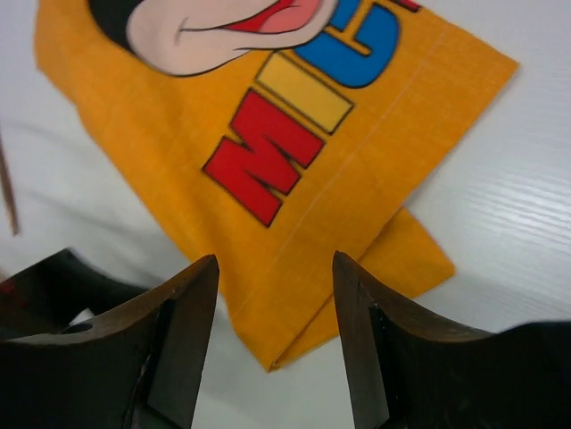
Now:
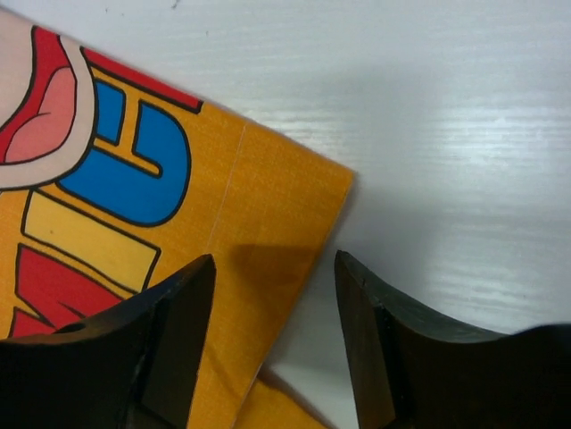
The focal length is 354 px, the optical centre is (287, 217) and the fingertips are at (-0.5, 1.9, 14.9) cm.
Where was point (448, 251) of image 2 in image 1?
out of view
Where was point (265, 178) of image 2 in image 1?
[452, 60]
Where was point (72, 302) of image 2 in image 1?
[274, 135]
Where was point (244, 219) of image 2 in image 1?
[426, 89]
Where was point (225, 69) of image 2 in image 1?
out of view
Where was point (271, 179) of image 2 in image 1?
[456, 61]
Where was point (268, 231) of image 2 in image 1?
[442, 98]
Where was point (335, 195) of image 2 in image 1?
[502, 76]
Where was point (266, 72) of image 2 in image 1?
out of view
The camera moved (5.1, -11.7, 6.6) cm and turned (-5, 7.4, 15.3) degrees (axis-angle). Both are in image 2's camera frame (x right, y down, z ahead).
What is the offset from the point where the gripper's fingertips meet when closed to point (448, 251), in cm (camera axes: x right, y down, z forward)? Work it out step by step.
Match in image 1: out of view, so can't triangulate
Depth by eye ≈ 13.3 cm
Right of the camera = (x − centre x) × depth ÷ focal length = (448 − 287) × 13.3 ÷ 354 = 6.0 cm
Down from the camera = (y − centre y) × depth ÷ focal length = (251 − 217) × 13.3 ÷ 354 = 1.3 cm
Offset = (right, down, depth) − fingertips = (6.0, 1.3, 13.3) − (-0.5, 1.9, 14.9) = (6.5, -0.6, -1.6) cm
Would closing now pinch that exact spot? no
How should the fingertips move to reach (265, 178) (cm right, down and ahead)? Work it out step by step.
Match in image 1: (452, 60)
Lens distortion: small
Corrected for the turn = (452, 60) rotated by (5, -7.4, -15.3) degrees = (356, -3)
Shift in y = -3 − 178 = -181 px
Pixels from centre = -3 − 217 = -220 px
Depth = (focal length × move down − pixels from centre × move ahead) ÷ shift = (354 × (-11.7) − (-220) × 6.6) ÷ (-181) = (-4141.8 − (-1452)) ÷ (-181) = -2689.8 ÷ (-181) = 14.9 cm
Right of the camera = (x − centre x) × depth ÷ focal length = (265 − 287) × 14.9 ÷ 354 = -0.9 cm
Down from the camera = (y − centre y) × depth ÷ focal length = (178 − 217) × 14.9 ÷ 354 = -1.6 cm
Offset = (right, down, depth) − fingertips = (-0.9, -1.6, 14.9) − (-0.5, 1.9, 14.9) = (-0.4, -3.5, 0.0) cm
Would closing now pinch that exact spot? no
